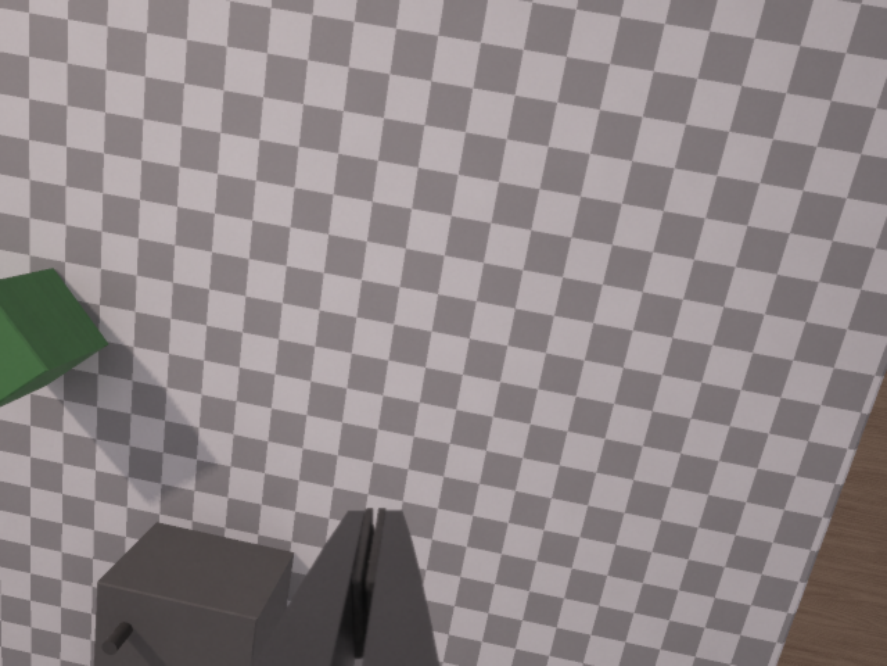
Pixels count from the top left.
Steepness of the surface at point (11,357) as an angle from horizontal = 0°
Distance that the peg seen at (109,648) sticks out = 0.9 centimetres
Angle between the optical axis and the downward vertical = 15°
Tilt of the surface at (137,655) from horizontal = 0°
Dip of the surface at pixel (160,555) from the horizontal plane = 90°
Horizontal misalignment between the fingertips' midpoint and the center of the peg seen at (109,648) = 12.8 centimetres
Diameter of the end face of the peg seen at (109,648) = 0.5 centimetres
